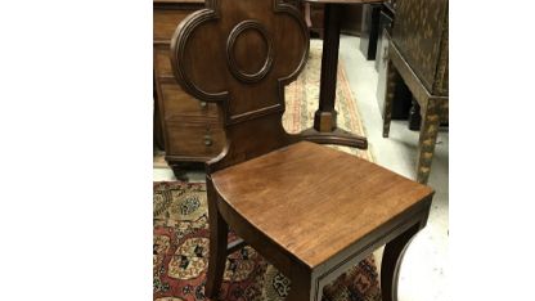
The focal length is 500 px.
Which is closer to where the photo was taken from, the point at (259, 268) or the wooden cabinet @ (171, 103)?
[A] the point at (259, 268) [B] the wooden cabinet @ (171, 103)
[A]
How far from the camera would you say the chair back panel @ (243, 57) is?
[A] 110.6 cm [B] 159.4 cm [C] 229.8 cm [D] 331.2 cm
[A]
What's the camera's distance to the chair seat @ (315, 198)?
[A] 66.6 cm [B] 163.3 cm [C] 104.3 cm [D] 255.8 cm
[C]
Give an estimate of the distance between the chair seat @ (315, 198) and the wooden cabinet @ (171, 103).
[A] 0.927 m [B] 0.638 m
[A]
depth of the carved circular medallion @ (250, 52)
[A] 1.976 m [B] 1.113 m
[B]
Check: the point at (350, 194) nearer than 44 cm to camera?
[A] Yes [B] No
[B]
